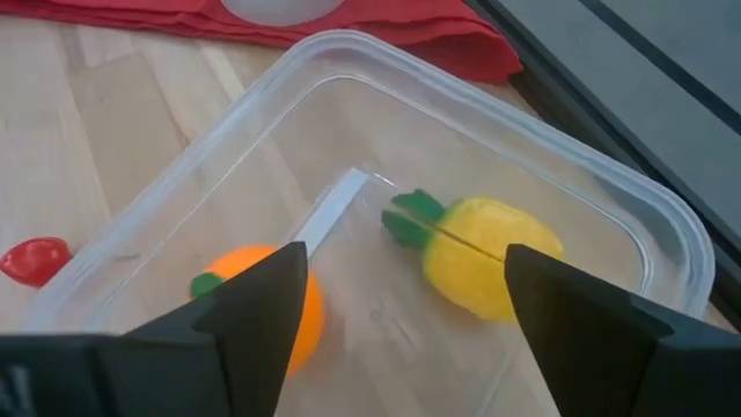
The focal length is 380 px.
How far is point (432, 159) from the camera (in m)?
0.214
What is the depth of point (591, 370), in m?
0.072
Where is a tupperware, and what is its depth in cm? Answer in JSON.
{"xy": [356, 127], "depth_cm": 22.2}
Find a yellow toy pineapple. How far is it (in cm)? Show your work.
Location: (461, 235)
Edges: (435, 286), (496, 202)
Size in pixels = √((496 - 435)² + (286 - 202)²) = 104 px
True size ≈ 4.5 cm
Distance from the camera = focal length × true size / size in pixels = 380 × 4.5 / 104 = 16.4 cm
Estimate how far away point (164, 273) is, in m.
0.186
